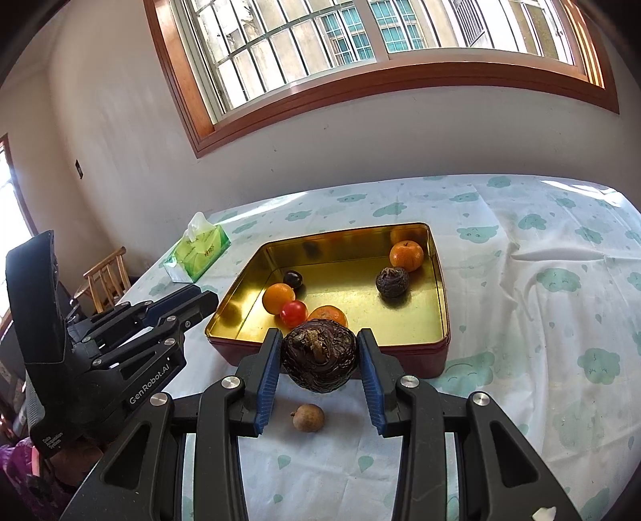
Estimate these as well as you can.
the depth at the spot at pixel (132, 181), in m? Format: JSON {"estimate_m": 1.119}
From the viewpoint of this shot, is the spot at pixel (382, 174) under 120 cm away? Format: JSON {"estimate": true}
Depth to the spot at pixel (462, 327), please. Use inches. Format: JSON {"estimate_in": 8.1}
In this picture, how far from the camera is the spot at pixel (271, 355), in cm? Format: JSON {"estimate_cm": 9.3}
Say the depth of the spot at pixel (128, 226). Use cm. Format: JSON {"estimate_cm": 148.1}
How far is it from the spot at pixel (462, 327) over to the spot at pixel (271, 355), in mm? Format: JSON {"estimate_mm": 193}
